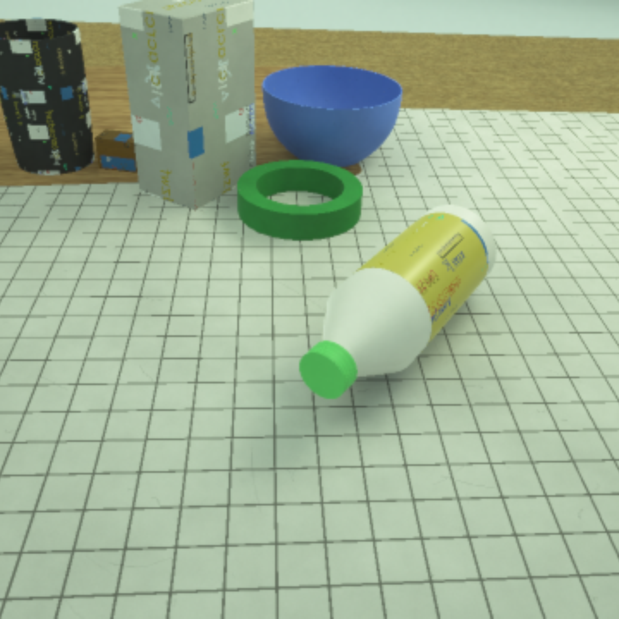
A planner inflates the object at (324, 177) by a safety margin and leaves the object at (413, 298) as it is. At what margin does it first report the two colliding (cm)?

7

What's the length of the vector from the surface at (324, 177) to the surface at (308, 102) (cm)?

16

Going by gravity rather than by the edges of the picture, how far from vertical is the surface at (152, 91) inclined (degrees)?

0

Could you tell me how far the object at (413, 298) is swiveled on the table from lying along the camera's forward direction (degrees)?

32

